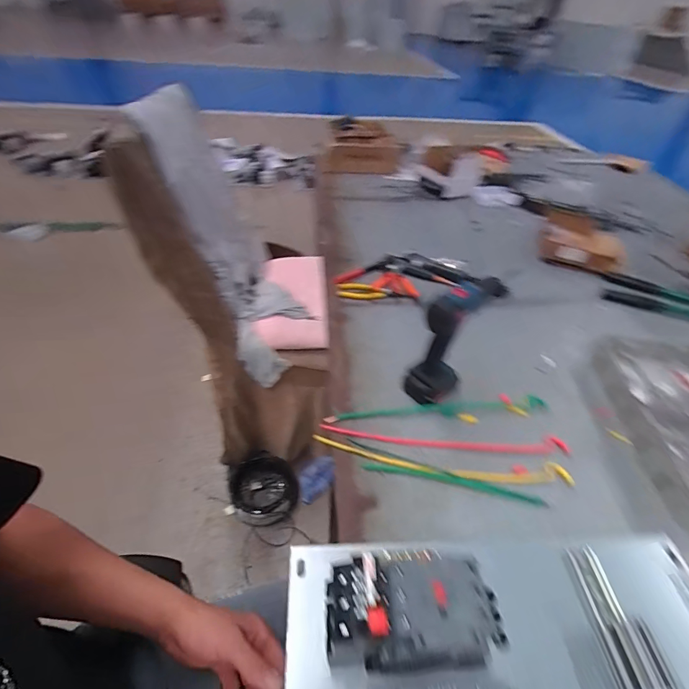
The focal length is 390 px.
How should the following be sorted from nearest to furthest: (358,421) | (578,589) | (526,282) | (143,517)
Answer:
(578,589)
(358,421)
(526,282)
(143,517)

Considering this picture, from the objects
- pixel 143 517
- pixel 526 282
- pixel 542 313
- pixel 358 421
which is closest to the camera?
pixel 358 421

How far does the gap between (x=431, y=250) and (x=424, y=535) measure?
0.875 meters

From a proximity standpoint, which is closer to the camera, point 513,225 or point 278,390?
point 278,390

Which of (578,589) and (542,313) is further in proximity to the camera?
(542,313)

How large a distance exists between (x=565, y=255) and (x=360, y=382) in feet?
2.332

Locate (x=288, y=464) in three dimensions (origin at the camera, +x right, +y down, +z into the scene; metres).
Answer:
(-0.165, 0.358, 1.171)

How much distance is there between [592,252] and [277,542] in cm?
113.8

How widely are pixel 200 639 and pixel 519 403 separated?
572 millimetres

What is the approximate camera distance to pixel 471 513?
53.9cm

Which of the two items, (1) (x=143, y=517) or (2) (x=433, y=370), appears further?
(1) (x=143, y=517)

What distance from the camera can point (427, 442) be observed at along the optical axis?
2.090 ft

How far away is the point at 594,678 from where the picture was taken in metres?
0.404

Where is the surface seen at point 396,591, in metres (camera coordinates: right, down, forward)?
(0.050, 0.236, 0.377)

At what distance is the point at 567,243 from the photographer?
1.033 m

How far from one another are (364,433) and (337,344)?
0.701ft

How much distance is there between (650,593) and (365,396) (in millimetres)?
454

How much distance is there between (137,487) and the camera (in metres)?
1.185

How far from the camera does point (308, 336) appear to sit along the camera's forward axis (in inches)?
39.73

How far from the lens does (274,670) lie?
41.7 centimetres

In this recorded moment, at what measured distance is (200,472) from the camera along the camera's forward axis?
1.219 meters

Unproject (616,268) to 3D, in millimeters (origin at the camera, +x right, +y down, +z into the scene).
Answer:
(691, -194, 1001)

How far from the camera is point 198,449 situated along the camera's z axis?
127.2cm
